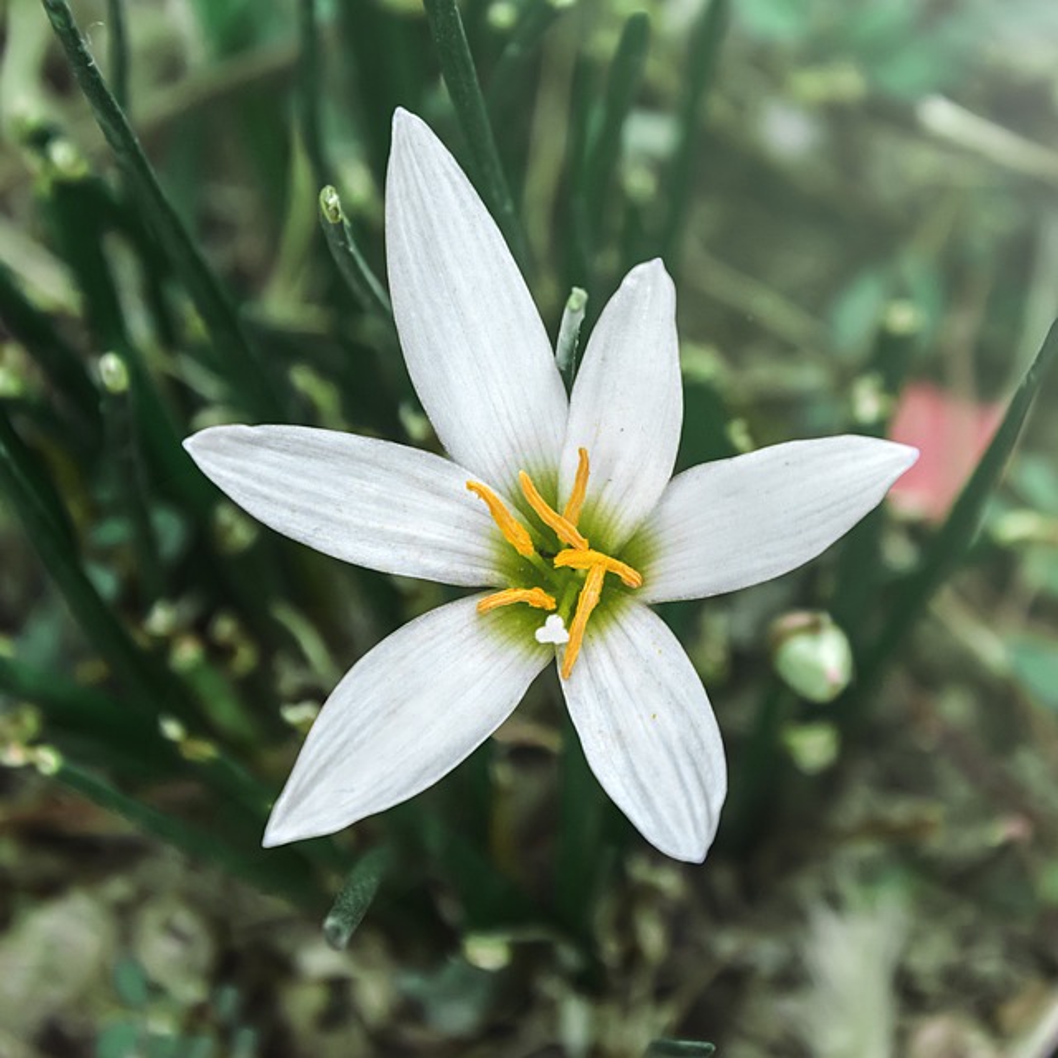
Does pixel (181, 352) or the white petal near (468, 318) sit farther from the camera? Of the two, pixel (181, 352) and the white petal near (468, 318), the farther is pixel (181, 352).
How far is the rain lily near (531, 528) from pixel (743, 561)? Taking depth into account, the rain lily near (531, 528) and pixel (743, 561) are 21 mm apart.
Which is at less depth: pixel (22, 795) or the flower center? In the comparison between pixel (22, 795) and the flower center, the closer to the camera is the flower center.
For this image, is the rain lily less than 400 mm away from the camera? yes
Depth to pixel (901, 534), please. The distance from the camera to pixel (901, 534) is 242 mm.
